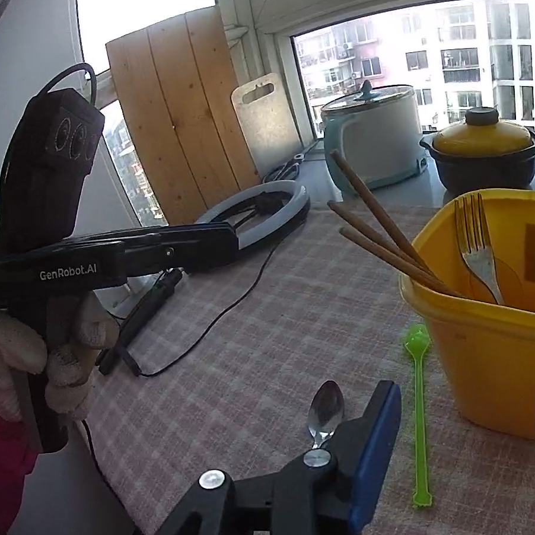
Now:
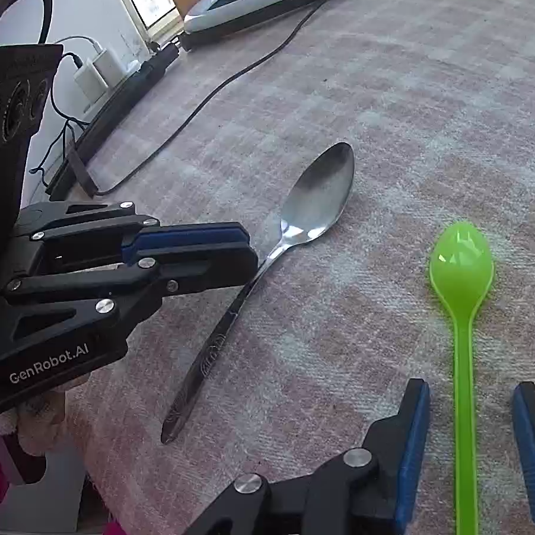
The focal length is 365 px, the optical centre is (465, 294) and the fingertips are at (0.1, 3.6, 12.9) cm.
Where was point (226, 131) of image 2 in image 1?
[230, 346]
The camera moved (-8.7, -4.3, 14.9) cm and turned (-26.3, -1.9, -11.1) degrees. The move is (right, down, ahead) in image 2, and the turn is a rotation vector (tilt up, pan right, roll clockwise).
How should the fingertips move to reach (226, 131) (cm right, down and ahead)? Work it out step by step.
Same point in image 1: (230, 346)
Lens distortion: too large to triangulate
Estimated depth ≈ 18.7 cm
Right of the camera ≈ -15.9 cm
Down from the camera ≈ -10.9 cm
Offset = (right, down, depth) - fingertips = (-15.9, -10.9, 18.7) - (0.1, 3.6, 12.9) = (-16.0, -14.5, 5.8) cm
Between the fingers? no
